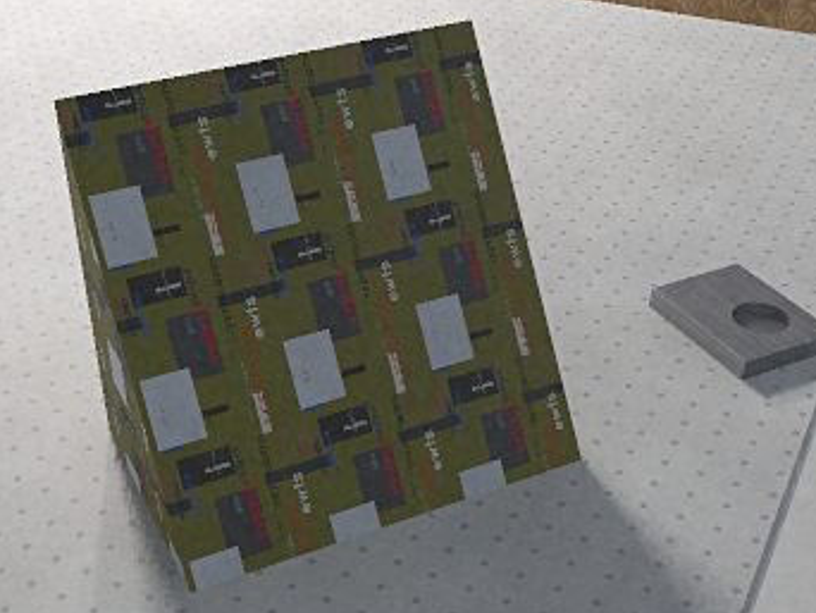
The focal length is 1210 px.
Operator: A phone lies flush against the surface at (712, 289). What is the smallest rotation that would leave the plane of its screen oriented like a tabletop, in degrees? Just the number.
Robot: 0
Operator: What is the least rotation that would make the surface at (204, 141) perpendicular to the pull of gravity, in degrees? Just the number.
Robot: 55
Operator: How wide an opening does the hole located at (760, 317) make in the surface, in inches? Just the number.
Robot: 0.9
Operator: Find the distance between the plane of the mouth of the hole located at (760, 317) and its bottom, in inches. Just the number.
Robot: 0.2
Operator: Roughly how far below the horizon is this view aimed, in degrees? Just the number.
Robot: 33
